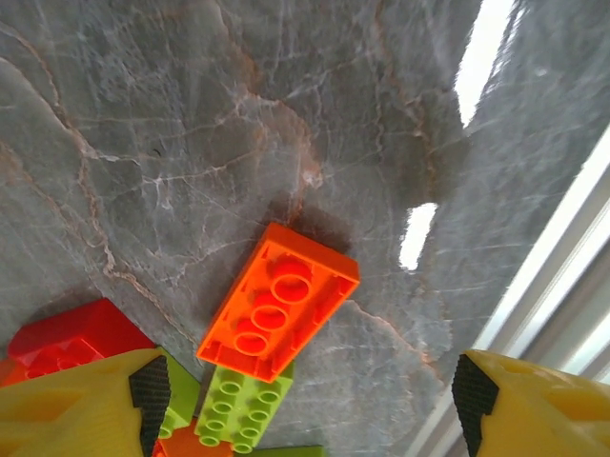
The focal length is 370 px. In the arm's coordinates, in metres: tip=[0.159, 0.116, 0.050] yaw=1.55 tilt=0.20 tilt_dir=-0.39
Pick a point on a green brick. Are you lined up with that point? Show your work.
Green brick: pixel (242, 404)
Going straight down, the gripper lands at: (317, 279)
Gap right in the image ≈ -0.031 m
Gap up in the image ≈ -0.076 m
Image right, in the arm's axes = (cos(yaw), sin(yaw)) = (cos(1.55), sin(1.55)) = (0.021, 1.000)
Image up, in the arm's axes = (-sin(yaw), cos(yaw)) = (-1.000, 0.021)
Move = gap right · image right + gap up · image up = -0.031 · (0.021, 1.000) + (-0.076) · (-1.000, 0.021) = (0.075, -0.033) m
Target = tip + move = (0.159, 0.116) + (0.075, -0.033) = (0.234, 0.083) m
Length of the move = √(0.075² + (-0.033)²) = 0.082 m
Lined up (within 0.02 m)? 0.082 ≥ 0.02, so no
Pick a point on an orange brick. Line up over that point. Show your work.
Orange brick: pixel (295, 281)
Going straight down, the gripper lands at: (317, 279)
Gap right in the image ≈ -0.007 m
Gap up in the image ≈ -0.003 m
Image right, in the arm's axes = (cos(yaw), sin(yaw)) = (cos(1.55), sin(1.55)) = (0.021, 1.000)
Image up, in the arm's axes = (-sin(yaw), cos(yaw)) = (-1.000, 0.021)
Move = gap right · image right + gap up · image up = -0.007 · (0.021, 1.000) + (-0.003) · (-1.000, 0.021) = (0.003, -0.007) m
Target = tip + move = (0.159, 0.116) + (0.003, -0.007) = (0.162, 0.109) m
Length of the move = √(0.003² + (-0.007)²) = 0.008 m
Already lined up (within 0.02 m)? 0.008 < 0.02, so yes
